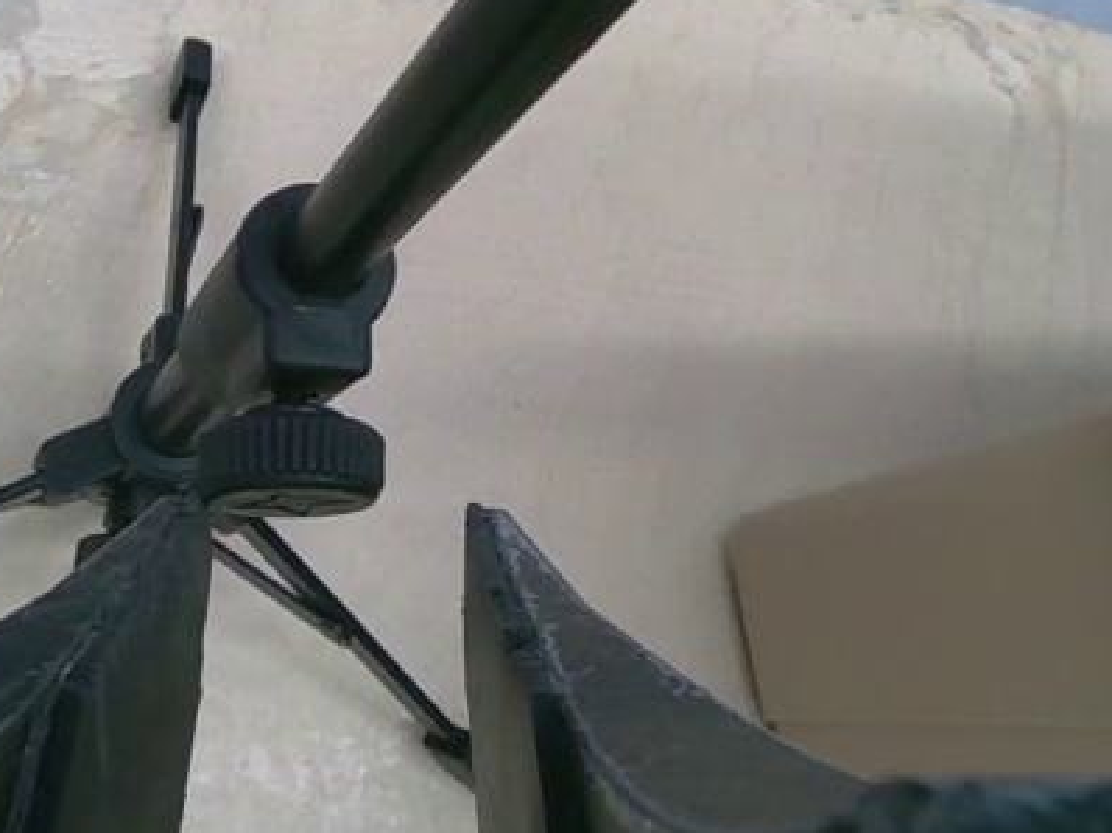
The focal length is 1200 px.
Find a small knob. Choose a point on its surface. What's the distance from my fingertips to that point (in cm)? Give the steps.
Where the fingertips would meet: pixel (336, 532), depth ≈ 14.8 cm
Small knob: pixel (289, 457), depth ≈ 13.5 cm
Ahead = object depth − fingertip depth = 13.5 − 14.8 = -1.3 cm
Right of the fingertips ≈ -0.5 cm
Down from the fingertips ≈ -1.1 cm
Total distance = √(ahead² + right² + down²) = √((-1.3)² + (-0.5)² + (-1.1)²) = 1.8 cm
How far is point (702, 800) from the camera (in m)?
0.064
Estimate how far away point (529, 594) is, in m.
0.110
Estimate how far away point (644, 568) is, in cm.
32.3
